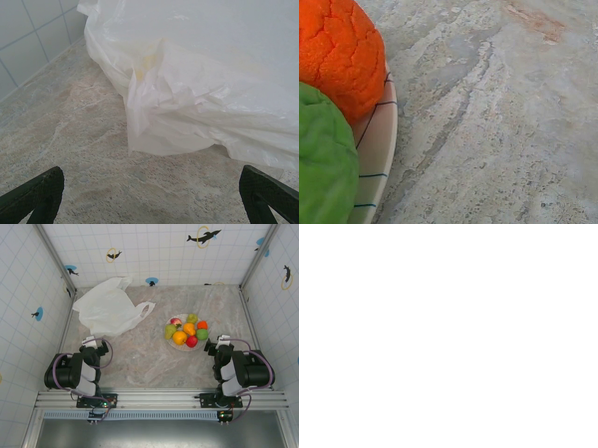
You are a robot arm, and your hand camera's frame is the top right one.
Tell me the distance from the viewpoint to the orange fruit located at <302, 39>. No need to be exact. 0.14 meters
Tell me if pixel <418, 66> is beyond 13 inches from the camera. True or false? False
